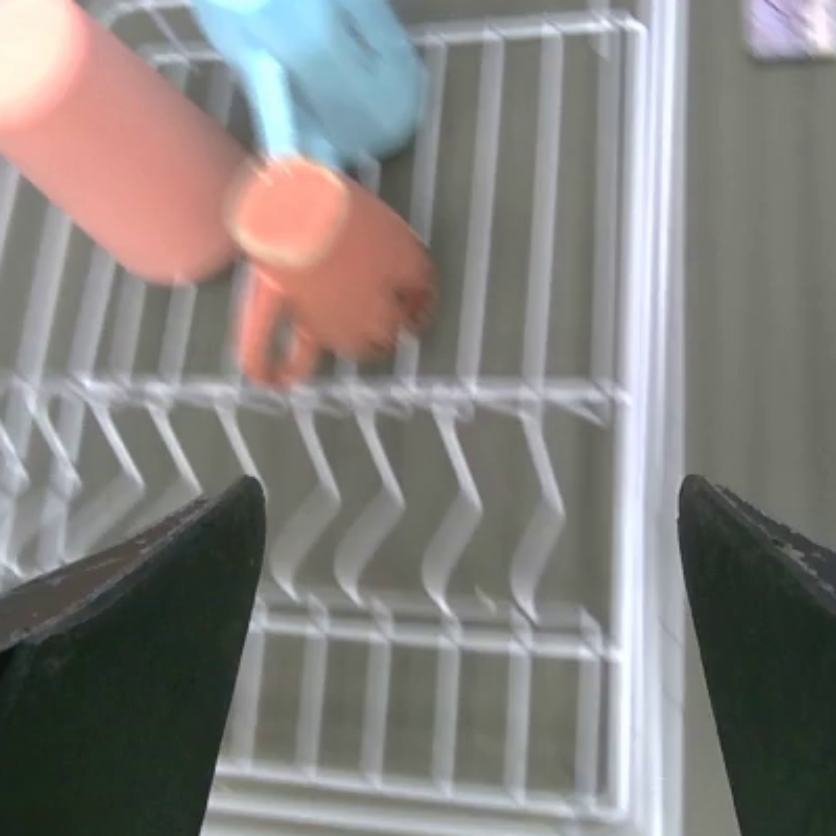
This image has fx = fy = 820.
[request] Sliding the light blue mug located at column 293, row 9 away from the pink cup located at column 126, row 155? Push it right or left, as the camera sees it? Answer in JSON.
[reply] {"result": "right"}
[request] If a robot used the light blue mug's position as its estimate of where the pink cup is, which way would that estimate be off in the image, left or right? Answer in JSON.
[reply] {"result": "right"}
